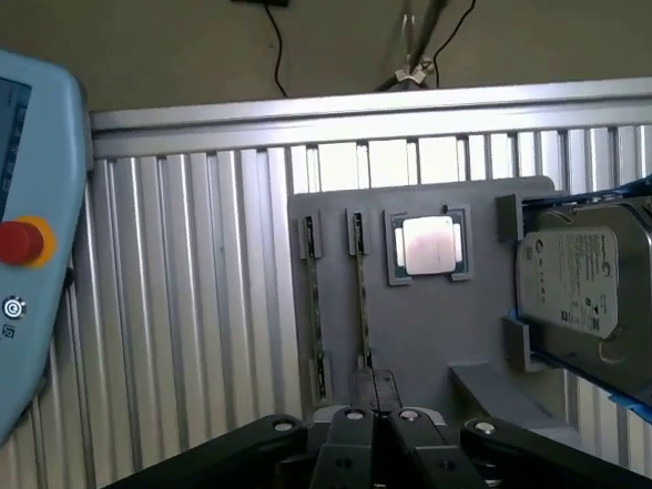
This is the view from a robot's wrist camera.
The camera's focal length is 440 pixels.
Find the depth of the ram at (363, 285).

about 13.2 inches

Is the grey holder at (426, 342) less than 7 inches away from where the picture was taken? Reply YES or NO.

NO

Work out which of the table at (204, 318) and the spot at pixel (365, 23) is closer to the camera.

the table at (204, 318)

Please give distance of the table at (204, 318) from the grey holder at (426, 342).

about 7.0 inches

